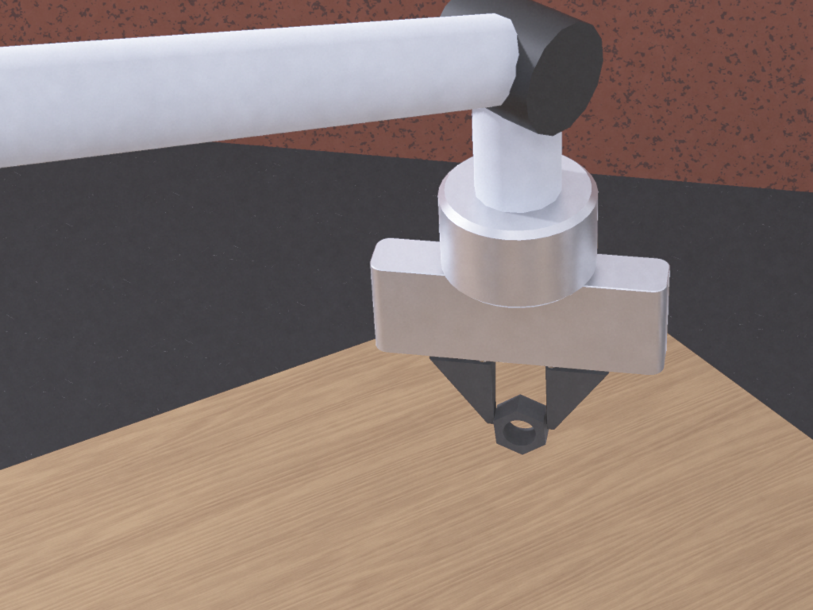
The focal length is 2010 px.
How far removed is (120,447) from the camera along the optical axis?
4.608 feet

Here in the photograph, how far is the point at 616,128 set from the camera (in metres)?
3.083

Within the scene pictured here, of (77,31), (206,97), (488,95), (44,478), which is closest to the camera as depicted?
(206,97)

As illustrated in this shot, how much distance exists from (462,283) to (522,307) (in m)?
0.030

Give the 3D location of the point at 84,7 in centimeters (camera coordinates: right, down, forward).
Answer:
(-49.1, -45.3, 307.0)

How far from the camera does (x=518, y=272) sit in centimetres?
92.5

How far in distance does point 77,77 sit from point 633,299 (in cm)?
35.3

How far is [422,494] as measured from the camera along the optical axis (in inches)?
54.04

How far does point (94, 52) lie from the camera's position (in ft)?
2.290

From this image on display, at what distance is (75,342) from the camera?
8.833ft

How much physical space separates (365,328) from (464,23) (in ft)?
6.239

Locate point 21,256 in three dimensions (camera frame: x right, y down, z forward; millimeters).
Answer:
(-548, -70, 2869)

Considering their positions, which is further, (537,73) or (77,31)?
(77,31)

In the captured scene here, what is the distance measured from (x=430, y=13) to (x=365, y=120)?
223.1 centimetres

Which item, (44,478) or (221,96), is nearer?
(221,96)

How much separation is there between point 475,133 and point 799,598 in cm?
51.7

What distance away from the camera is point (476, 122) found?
90.9 centimetres

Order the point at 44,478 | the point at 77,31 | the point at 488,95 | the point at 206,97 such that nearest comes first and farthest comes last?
the point at 206,97, the point at 488,95, the point at 44,478, the point at 77,31

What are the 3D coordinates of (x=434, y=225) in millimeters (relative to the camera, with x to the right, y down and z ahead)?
(42, -117, 2981)

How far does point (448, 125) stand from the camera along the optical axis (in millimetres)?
3112

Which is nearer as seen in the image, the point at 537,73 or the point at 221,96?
the point at 221,96

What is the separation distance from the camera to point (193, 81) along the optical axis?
72.3cm

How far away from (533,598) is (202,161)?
6.291 feet
